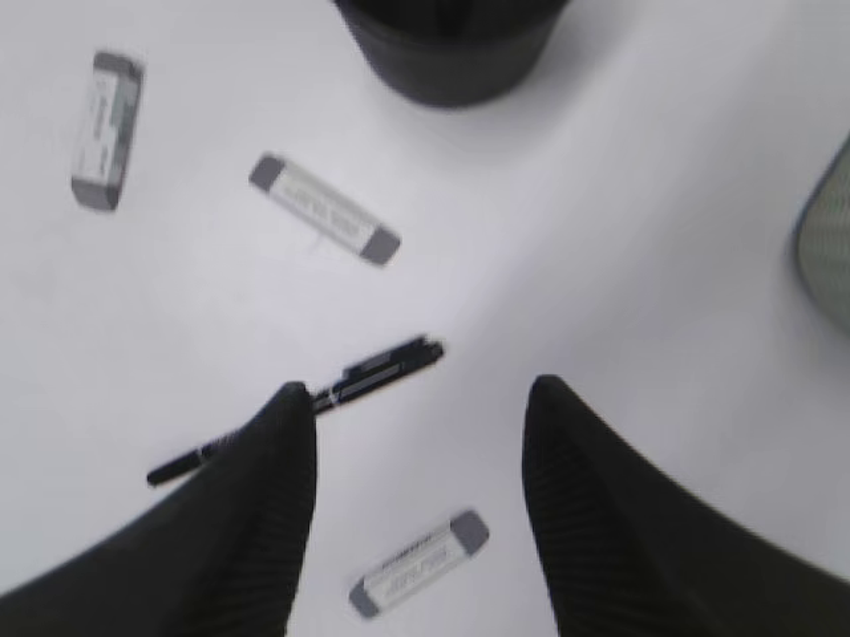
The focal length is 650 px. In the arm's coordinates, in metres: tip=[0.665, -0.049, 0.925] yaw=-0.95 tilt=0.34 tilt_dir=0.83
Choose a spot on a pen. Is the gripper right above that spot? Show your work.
Pen: at (417, 354)
Going straight down, the gripper lands at: (440, 322)
Error right in the picture ≈ -0.009 m
Error up in the picture ≈ -0.012 m
Picture right, in the arm's axes = (cos(yaw), sin(yaw)) = (cos(-0.95), sin(-0.95)) = (0.582, -0.813)
Picture up, in the arm's axes = (-sin(yaw), cos(yaw)) = (0.813, 0.582)
Move = error right * picture right + error up * picture up = -0.009 * (0.582, -0.813) + (-0.012) * (0.813, 0.582) = (-0.015, 0.000) m
Goal = tip + move = (0.665, -0.049) + (-0.015, 0.000) = (0.650, -0.049) m
Distance to move = sqrt((-0.015)^2 + 0.000^2) = 0.015 m
Lined up (within 0.02 m)? 0.015 < 0.02, so yes
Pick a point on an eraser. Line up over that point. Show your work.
Eraser: at (101, 153)
Going straight down, the gripper lands at: (440, 322)
Error right in the picture ≈ -0.133 m
Error up in the picture ≈ 0.068 m
Picture right, in the arm's axes = (cos(yaw), sin(yaw)) = (cos(-0.95), sin(-0.95)) = (0.582, -0.813)
Picture up, in the arm's axes = (-sin(yaw), cos(yaw)) = (0.813, 0.582)
Move = error right * picture right + error up * picture up = -0.133 * (0.582, -0.813) + 0.068 * (0.813, 0.582) = (-0.022, 0.148) m
Goal = tip + move = (0.665, -0.049) + (-0.022, 0.148) = (0.643, 0.099) m
Distance to move = sqrt((-0.022)^2 + 0.148^2) = 0.150 m
Lined up already (within 0.02 m)? 0.150 >= 0.02, so no
